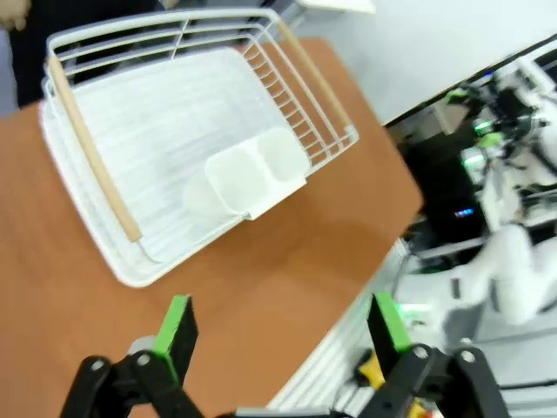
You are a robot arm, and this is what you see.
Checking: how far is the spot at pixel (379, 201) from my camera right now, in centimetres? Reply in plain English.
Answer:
In this image, the depth of the spot at pixel (379, 201) is roughly 75.6 centimetres.
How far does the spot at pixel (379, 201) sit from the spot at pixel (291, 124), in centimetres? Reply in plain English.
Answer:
Measured point to point, the spot at pixel (291, 124) and the spot at pixel (379, 201) are 29.5 centimetres apart.
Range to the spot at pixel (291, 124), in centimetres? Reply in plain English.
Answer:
The range from the camera to the spot at pixel (291, 124) is 64.4 centimetres.
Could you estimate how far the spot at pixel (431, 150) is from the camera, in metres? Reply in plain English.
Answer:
The spot at pixel (431, 150) appears at a camera distance of 1.763 metres.
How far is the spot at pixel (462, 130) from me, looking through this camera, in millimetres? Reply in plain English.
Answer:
The distance from the camera to the spot at pixel (462, 130) is 1694 millimetres.
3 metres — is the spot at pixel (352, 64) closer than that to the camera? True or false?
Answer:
True
